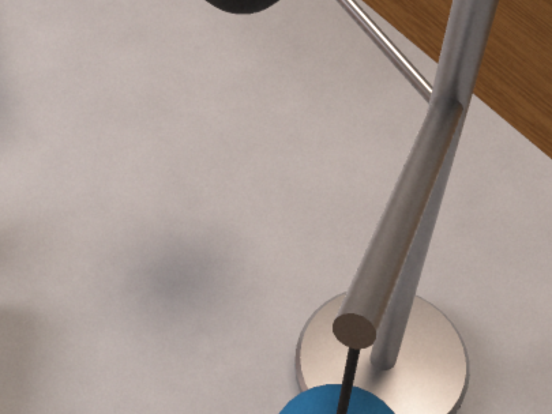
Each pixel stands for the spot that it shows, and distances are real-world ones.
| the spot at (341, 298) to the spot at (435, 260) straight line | 80 mm |
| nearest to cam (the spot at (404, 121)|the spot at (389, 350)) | The spot at (389, 350) |
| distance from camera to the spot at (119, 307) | 613 mm |
